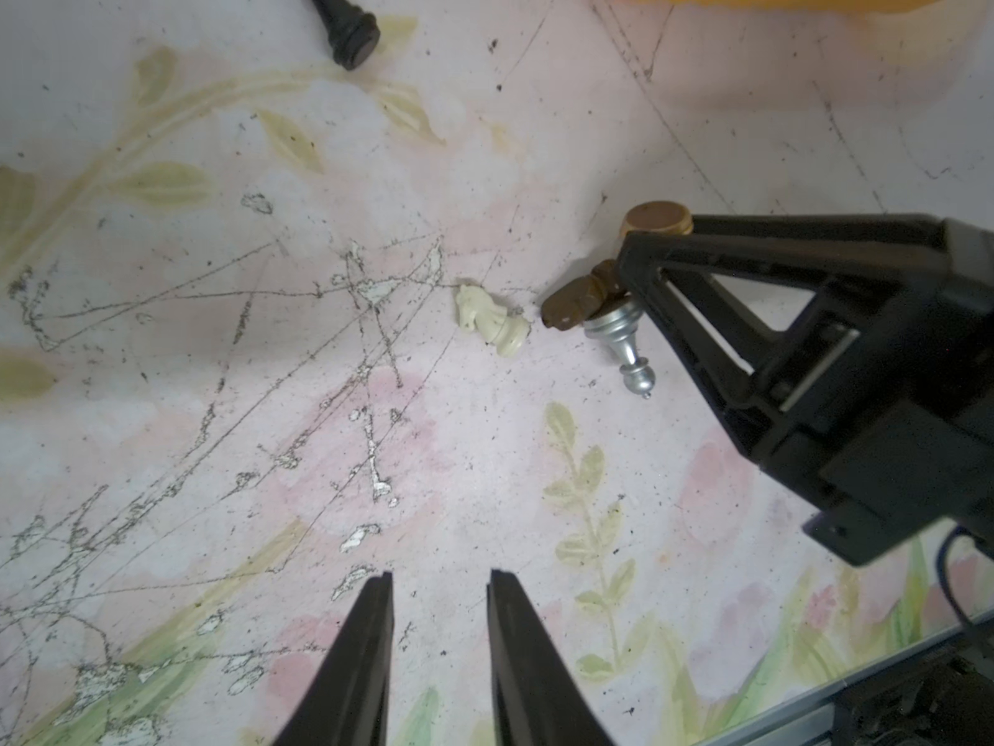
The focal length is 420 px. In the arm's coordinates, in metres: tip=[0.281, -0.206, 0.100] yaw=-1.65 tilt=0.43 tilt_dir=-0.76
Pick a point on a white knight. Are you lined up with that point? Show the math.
White knight: at (489, 316)
Where the gripper would land: (385, 463)
Error right in the image ≈ 0.042 m
Error up in the image ≈ 0.057 m
Image right, in the arm's axes = (cos(yaw), sin(yaw)) = (cos(-1.65), sin(-1.65)) = (-0.079, -0.997)
Image up, in the arm's axes = (-sin(yaw), cos(yaw)) = (0.997, -0.079)
Move = error right · image right + error up · image up = 0.042 · (-0.079, -0.997) + 0.057 · (0.997, -0.079) = (0.054, -0.046) m
Goal = tip + move = (0.281, -0.206) + (0.054, -0.046) = (0.335, -0.252) m
Length of the move = √(0.054² + (-0.046)²) = 0.071 m
Lined up (within 0.02 m)? 0.071 ≥ 0.02, so no
